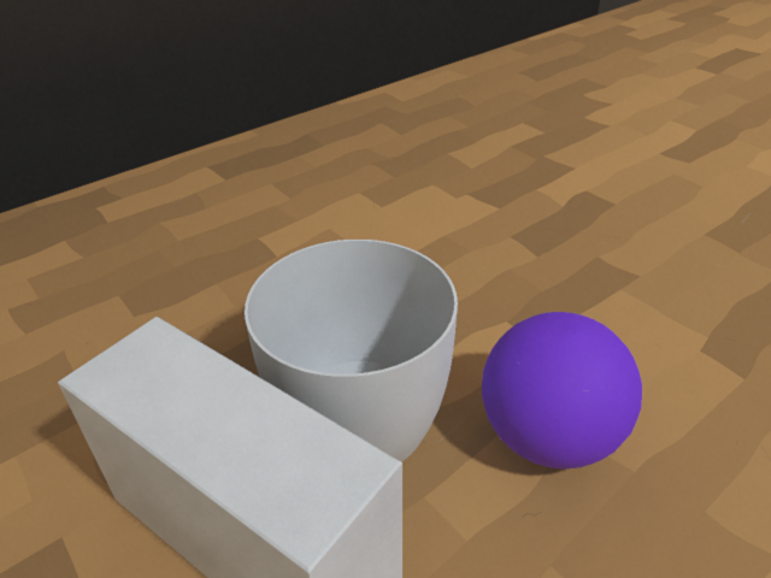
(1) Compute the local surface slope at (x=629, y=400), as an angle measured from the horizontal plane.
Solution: 63 deg
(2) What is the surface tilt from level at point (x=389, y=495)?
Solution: 90 deg
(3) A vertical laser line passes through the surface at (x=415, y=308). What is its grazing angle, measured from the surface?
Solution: 5 deg
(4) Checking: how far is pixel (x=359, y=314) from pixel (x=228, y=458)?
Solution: 5 inches
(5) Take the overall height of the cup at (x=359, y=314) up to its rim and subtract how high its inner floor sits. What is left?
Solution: 3 inches
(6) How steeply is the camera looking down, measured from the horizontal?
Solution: 39 deg
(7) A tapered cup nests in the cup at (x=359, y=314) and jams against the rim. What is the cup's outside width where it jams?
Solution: 3 inches
